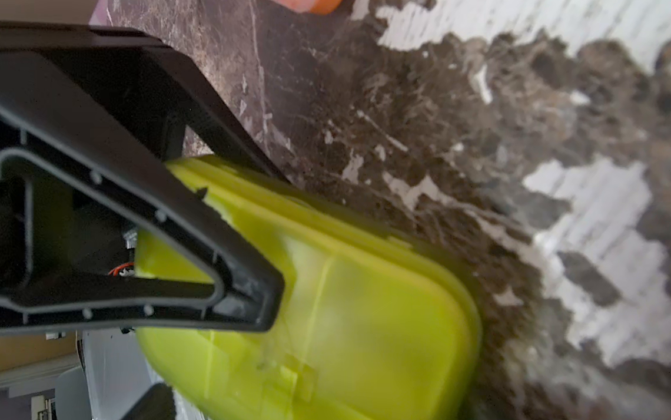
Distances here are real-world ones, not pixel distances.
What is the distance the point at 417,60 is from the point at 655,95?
0.172 feet

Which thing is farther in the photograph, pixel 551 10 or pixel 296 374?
pixel 296 374

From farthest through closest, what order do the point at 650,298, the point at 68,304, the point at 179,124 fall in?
the point at 179,124, the point at 68,304, the point at 650,298

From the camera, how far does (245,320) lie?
0.094 metres

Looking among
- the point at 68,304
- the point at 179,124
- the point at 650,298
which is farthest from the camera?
the point at 179,124

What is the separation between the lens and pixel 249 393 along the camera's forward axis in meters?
0.107

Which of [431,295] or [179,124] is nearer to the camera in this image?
[431,295]

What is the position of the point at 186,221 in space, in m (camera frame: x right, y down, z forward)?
(-0.033, 0.002, 0.085)

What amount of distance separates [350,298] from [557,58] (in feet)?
0.209

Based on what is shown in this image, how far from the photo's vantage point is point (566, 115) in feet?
0.261

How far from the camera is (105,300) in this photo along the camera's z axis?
9.5 centimetres

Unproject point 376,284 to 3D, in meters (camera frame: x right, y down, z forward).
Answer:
(0.009, 0.015, 0.090)

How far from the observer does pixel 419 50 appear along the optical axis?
0.105 metres

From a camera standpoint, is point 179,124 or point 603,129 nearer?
point 603,129

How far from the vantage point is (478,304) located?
99 mm

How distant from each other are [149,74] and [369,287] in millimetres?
93

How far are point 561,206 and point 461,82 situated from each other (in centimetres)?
3.5

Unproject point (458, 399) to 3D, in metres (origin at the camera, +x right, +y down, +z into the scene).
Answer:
(0.026, 0.037, 0.090)

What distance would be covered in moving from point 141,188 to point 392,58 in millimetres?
75

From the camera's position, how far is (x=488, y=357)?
0.099 m

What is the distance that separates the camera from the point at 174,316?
96 mm

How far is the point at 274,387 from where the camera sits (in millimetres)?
103

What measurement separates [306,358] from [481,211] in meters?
0.053
